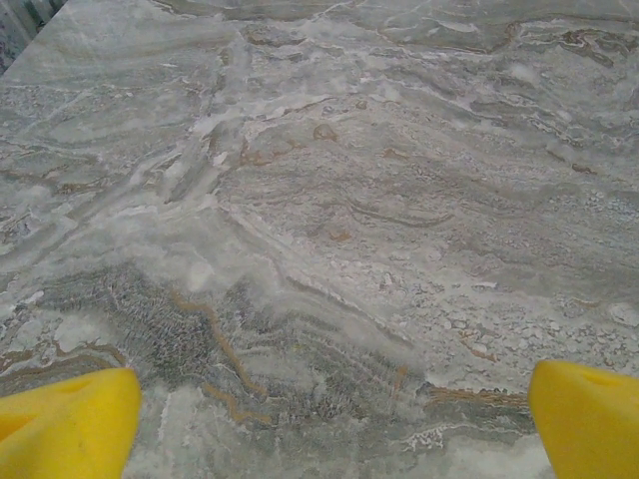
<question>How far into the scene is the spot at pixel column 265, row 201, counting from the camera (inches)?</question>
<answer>7.8</answer>
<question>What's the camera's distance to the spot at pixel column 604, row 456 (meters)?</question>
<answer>0.069</answer>
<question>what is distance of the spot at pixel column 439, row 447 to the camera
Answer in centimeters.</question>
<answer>13.1</answer>
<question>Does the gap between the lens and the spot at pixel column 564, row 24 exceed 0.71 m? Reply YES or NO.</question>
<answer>NO.</answer>
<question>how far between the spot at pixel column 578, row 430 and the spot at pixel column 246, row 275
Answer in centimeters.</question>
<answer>13.1</answer>
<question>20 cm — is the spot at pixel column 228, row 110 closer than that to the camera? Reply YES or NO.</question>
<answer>NO.</answer>
